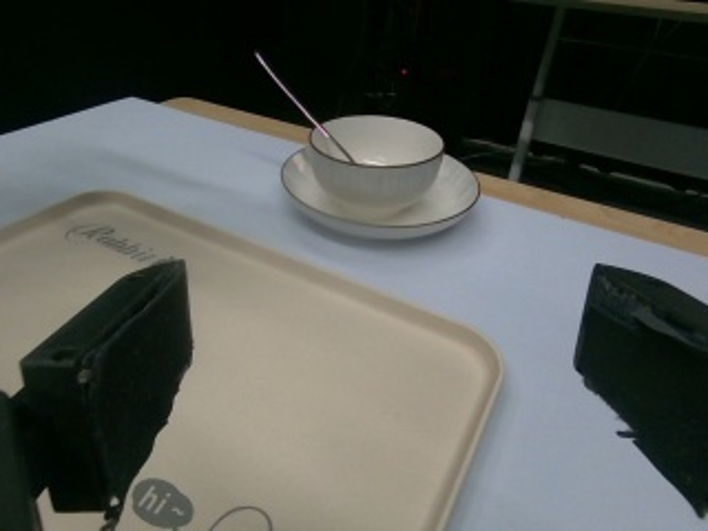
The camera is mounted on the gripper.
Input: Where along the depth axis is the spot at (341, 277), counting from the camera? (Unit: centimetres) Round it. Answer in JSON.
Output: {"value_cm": 34}
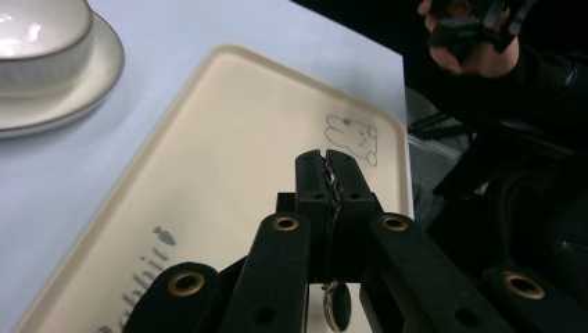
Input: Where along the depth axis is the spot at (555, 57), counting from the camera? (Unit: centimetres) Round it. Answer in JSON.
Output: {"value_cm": 36}
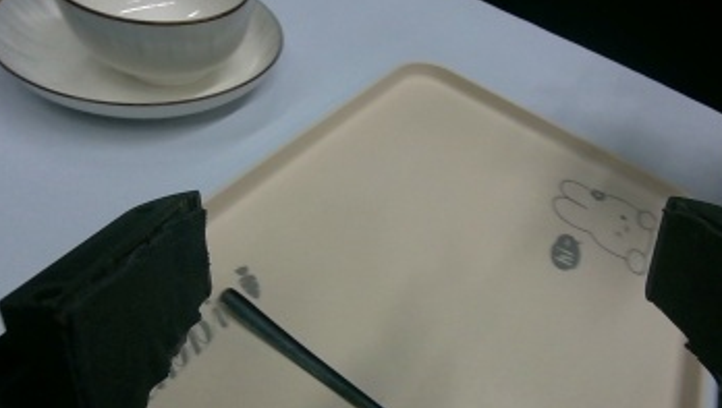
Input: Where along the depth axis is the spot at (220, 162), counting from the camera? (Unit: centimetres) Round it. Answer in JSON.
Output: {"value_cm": 29}
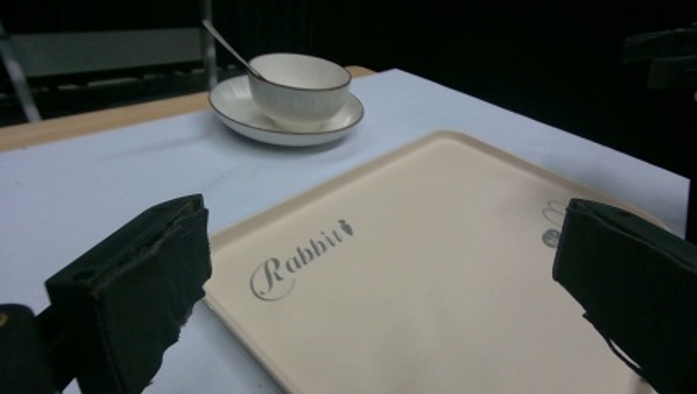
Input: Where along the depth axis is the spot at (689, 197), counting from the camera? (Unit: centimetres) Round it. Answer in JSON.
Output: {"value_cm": 44}
